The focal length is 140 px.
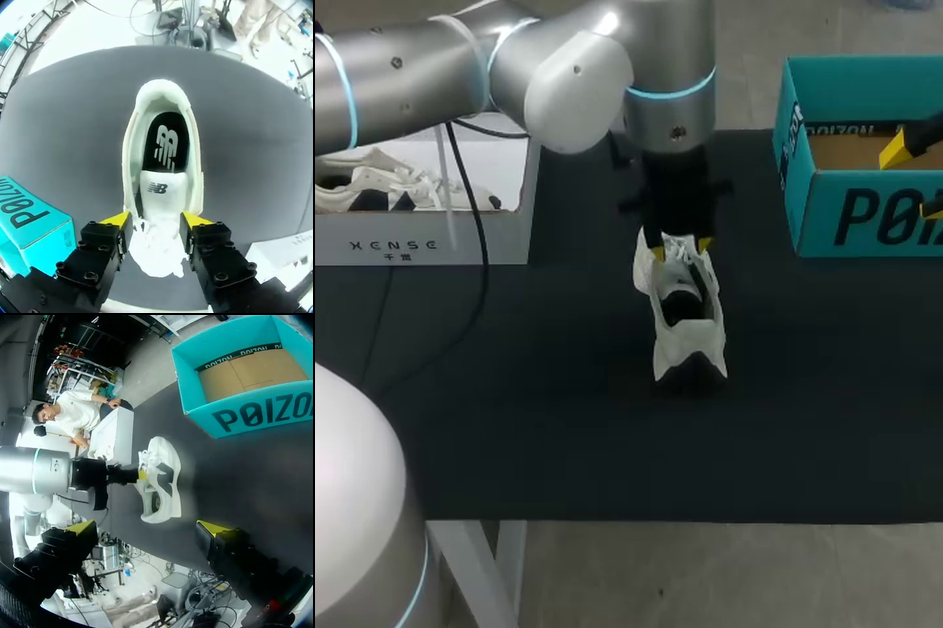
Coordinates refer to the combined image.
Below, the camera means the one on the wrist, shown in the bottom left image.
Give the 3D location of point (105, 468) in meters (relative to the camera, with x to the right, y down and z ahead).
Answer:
(-0.114, -0.007, 0.294)

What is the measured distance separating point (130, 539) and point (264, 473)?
0.597m

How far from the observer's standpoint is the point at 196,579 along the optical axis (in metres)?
0.902

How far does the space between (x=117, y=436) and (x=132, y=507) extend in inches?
12.98

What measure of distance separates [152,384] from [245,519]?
7.396ft

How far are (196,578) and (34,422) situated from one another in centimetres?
214.1

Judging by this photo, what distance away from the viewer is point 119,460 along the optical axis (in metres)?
0.586

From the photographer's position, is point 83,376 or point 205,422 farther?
point 83,376

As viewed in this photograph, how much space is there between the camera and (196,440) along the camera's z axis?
41.3 cm

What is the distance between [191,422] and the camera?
0.428 m

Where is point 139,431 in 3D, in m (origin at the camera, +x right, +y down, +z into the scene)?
(-0.080, -0.189, 0.628)

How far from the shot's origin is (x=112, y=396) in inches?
113.32

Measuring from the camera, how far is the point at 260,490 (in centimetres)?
26.2

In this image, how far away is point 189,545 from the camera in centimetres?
37.8

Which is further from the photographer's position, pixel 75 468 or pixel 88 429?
pixel 88 429

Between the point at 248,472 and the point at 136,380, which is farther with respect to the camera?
the point at 136,380

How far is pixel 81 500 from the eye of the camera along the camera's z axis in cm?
119.2
